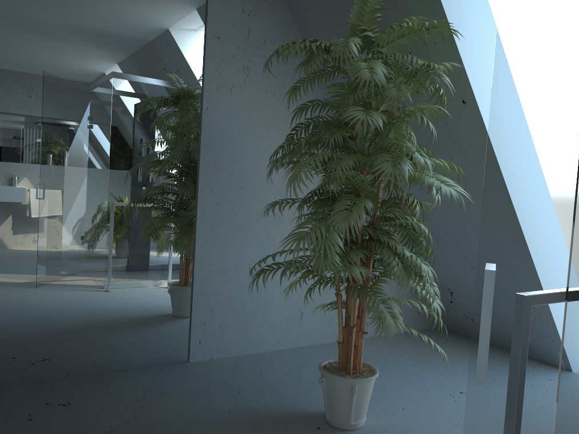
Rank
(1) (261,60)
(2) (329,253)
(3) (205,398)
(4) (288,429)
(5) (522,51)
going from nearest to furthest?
1. (5) (522,51)
2. (2) (329,253)
3. (4) (288,429)
4. (3) (205,398)
5. (1) (261,60)

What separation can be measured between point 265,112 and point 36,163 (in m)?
1.37

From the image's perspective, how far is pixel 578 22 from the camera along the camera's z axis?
0.65 m

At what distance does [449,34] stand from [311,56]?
0.59m

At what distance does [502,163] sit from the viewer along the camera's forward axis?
0.69 meters

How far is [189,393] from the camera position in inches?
104

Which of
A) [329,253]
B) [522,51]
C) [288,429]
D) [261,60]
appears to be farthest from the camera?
[261,60]

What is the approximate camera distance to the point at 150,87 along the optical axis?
2.85m

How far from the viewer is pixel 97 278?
9.10ft

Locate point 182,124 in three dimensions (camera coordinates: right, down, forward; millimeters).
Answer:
(-624, -542, 2967)

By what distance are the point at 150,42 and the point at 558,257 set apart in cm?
265

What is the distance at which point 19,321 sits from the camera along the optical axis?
258cm

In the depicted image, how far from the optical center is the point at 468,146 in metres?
2.85

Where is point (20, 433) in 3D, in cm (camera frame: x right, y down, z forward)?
(-113, 91, 212)

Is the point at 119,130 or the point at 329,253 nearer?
the point at 329,253

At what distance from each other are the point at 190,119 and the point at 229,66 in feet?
1.37

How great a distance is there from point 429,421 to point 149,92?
2275 mm

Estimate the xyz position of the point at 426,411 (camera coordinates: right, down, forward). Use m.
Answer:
(0.70, 1.00, 2.59)

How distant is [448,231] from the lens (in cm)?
345

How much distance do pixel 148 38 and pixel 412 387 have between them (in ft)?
8.11

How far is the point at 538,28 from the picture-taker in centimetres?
67

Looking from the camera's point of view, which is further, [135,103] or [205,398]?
[135,103]

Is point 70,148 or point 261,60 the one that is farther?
point 261,60
